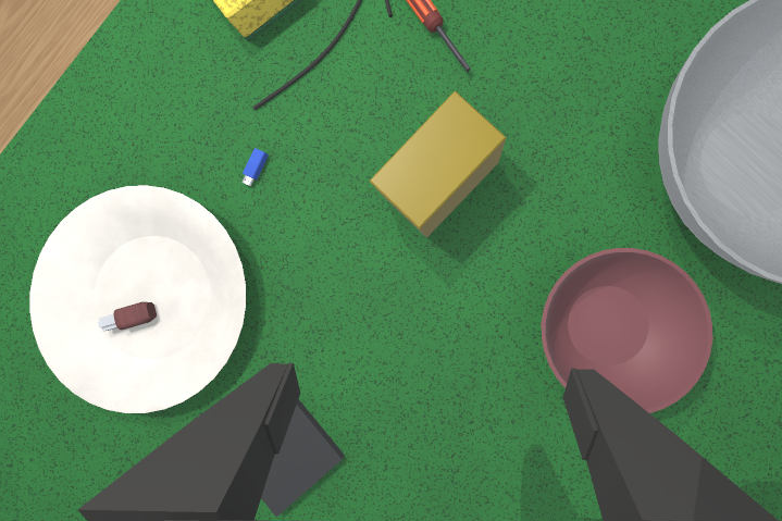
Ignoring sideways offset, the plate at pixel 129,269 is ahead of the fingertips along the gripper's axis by 20.6 centimetres.
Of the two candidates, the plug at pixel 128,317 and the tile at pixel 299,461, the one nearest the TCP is the tile.
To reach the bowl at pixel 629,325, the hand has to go right.
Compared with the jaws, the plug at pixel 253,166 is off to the left.
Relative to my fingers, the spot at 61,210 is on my left.
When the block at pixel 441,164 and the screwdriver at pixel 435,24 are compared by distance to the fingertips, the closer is the block.
